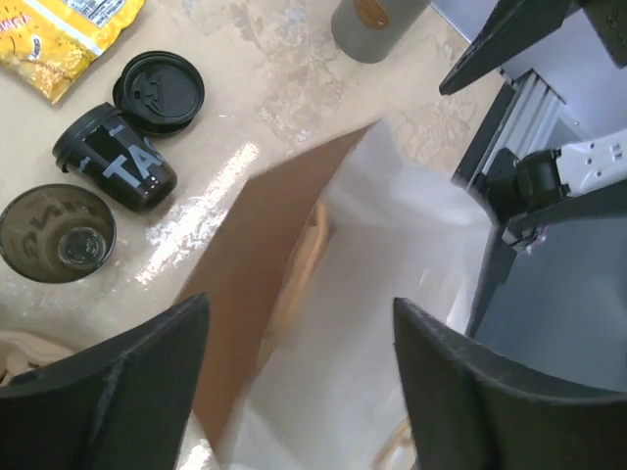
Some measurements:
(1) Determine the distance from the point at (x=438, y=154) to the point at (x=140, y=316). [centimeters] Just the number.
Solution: 48.9
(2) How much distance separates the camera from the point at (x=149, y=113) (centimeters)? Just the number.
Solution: 44.8
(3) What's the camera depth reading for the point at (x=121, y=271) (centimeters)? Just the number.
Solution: 42.6
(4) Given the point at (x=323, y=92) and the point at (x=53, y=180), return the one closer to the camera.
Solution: point at (x=53, y=180)
